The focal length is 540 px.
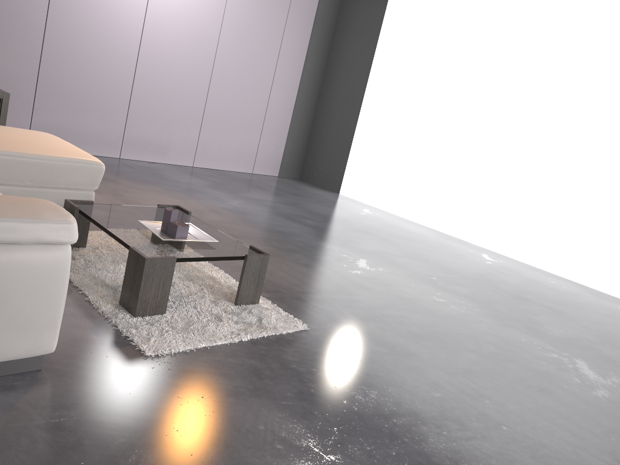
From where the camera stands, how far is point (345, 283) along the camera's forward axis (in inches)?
140

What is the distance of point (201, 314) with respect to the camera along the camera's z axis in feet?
8.14

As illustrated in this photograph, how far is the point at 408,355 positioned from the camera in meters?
2.63

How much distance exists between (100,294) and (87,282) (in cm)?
14

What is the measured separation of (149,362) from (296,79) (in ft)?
20.4

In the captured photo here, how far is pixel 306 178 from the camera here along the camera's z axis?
27.1 ft

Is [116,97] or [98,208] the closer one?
[98,208]

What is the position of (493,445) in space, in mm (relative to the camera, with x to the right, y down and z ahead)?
(681, 892, 1995)

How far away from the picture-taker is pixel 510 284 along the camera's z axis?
15.4ft

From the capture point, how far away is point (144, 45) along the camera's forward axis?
6.04 meters

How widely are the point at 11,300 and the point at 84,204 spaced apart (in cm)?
133

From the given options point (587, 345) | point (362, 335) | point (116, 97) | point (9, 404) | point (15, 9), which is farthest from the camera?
point (116, 97)

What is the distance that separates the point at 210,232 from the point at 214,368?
1008 millimetres

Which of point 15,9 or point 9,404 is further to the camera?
point 15,9

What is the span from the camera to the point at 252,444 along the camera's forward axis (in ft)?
5.46

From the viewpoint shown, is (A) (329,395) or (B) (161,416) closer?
(B) (161,416)

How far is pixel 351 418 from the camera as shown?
1945 millimetres

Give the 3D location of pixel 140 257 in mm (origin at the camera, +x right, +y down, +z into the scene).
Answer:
(-721, 217, 2277)

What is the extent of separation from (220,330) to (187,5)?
16.3 feet

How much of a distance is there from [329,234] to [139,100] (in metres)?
2.89

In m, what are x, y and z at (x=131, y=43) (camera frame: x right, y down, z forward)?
(-1.98, -1.79, 5.93)

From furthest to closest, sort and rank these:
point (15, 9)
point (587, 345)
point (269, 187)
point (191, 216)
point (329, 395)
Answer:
point (269, 187), point (15, 9), point (587, 345), point (191, 216), point (329, 395)

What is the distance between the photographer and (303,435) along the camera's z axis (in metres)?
1.77
